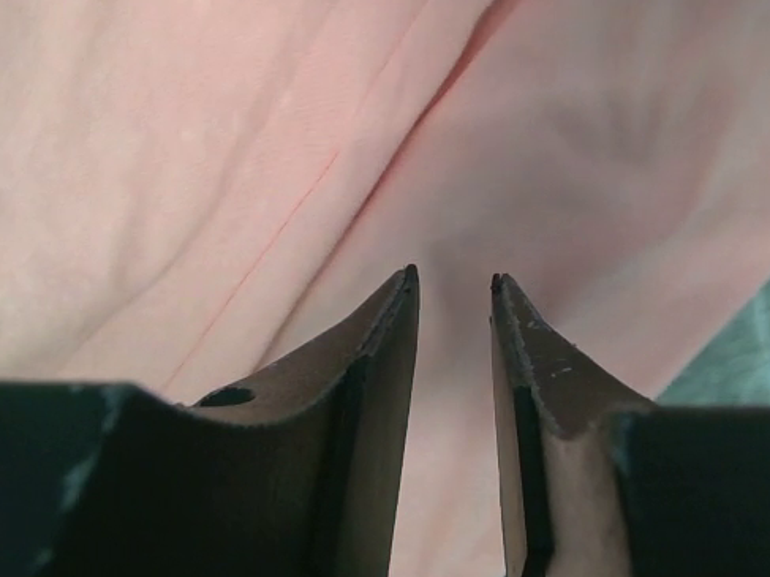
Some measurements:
Euclidean distance to the pink cloth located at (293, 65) from fingertips: 6.5 centimeters
